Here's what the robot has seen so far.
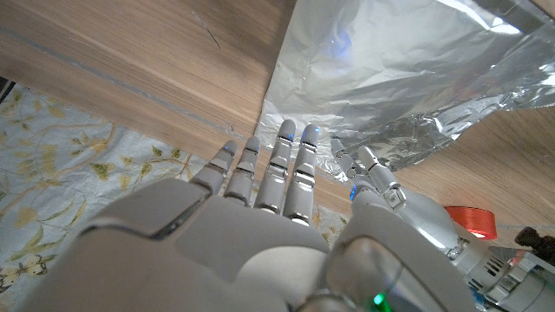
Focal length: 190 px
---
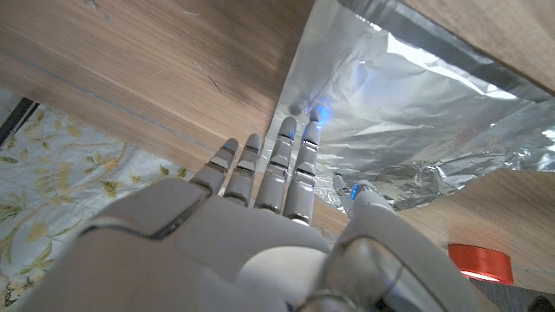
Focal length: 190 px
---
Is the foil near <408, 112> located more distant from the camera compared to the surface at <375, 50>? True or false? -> True.
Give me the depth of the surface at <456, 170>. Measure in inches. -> 7.2 inches.
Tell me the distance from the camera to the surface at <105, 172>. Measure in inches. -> 20.9 inches.
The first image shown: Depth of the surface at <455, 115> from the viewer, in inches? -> 7.4 inches.
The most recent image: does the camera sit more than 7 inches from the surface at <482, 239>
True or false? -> True.
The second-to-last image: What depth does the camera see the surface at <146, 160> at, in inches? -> 21.6 inches.
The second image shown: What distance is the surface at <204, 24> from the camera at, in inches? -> 5.9 inches.
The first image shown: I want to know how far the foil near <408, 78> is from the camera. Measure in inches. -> 6.8 inches.
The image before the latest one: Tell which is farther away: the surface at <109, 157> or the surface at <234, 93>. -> The surface at <109, 157>.
